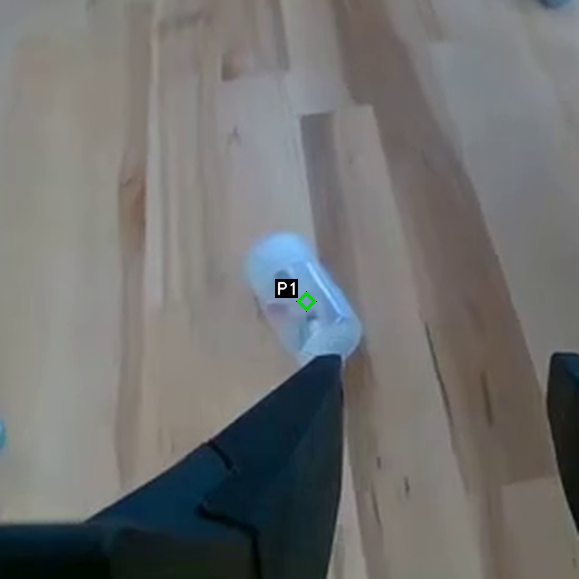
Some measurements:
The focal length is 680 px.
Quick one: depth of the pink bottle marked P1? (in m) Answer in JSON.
{"answer_m": 0.312}
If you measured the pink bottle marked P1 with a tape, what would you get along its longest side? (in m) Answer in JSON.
{"answer_m": 0.063}
